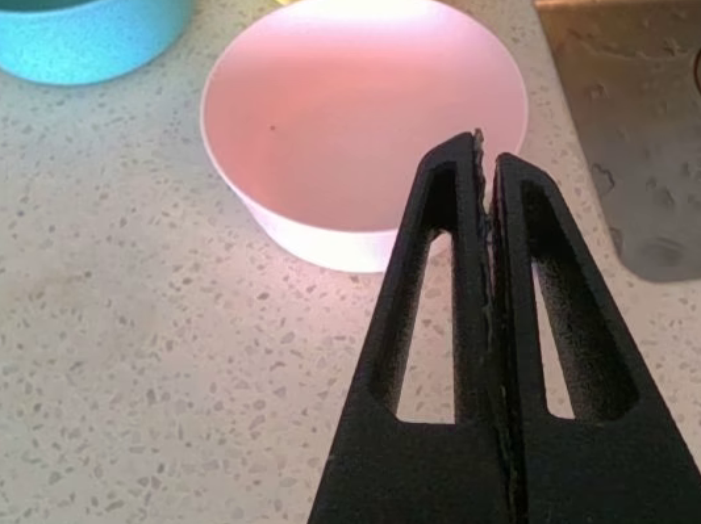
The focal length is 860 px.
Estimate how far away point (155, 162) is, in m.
0.36
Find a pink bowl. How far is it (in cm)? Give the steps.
Pixel: (367, 72)
Opposite edges: (249, 209), (464, 13)
Size in the image = sqrt((464 - 249)**2 + (209 - 13)**2) = 291 px
Actual size ~ 11.7 cm
Distance from the camera = focal length * actual size / size in the image = 860 * 11.7 / 291 = 34.6 cm
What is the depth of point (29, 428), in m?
0.30
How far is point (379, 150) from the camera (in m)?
0.36
